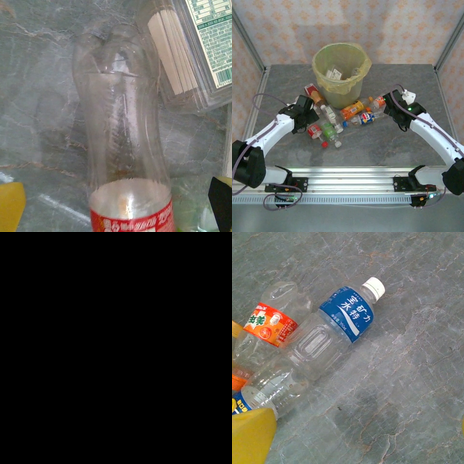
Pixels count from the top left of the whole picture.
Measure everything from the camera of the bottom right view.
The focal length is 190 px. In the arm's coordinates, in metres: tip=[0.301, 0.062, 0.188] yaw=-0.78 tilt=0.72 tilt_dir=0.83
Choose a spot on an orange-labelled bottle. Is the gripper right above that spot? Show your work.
Orange-labelled bottle: pixel (268, 324)
Spot straight below the gripper: (373, 405)
Gap right in the picture ≈ -0.129 m
Gap up in the picture ≈ 0.096 m
Picture right, in the arm's axes = (cos(yaw), sin(yaw)) = (cos(-0.78), sin(-0.78)) = (0.711, -0.703)
Picture up, in the arm's axes = (-sin(yaw), cos(yaw)) = (0.703, 0.711)
Move = gap right × picture right + gap up × picture up = -0.129 × (0.711, -0.703) + 0.096 × (0.703, 0.711) = (-0.024, 0.159) m
New position = tip + move = (0.301, 0.062) + (-0.024, 0.159) = (0.277, 0.221) m
Distance to move = √((-0.024)² + 0.159²) = 0.161 m
Lined up (within 0.02 m)? 0.161 ≥ 0.02, so no
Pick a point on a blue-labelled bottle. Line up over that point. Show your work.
Blue-labelled bottle: pixel (333, 328)
Spot straight below the gripper: (373, 405)
Gap right in the picture ≈ -0.047 m
Gap up in the picture ≈ 0.091 m
Picture right, in the arm's axes = (cos(yaw), sin(yaw)) = (cos(-0.78), sin(-0.78)) = (0.711, -0.703)
Picture up, in the arm's axes = (-sin(yaw), cos(yaw)) = (0.703, 0.711)
Move = gap right × picture right + gap up × picture up = -0.047 × (0.711, -0.703) + 0.091 × (0.703, 0.711) = (0.031, 0.098) m
New position = tip + move = (0.301, 0.062) + (0.031, 0.098) = (0.332, 0.160) m
Distance to move = √(0.031² + 0.098²) = 0.103 m
Lined up already (within 0.02 m)? 0.103 ≥ 0.02, so no
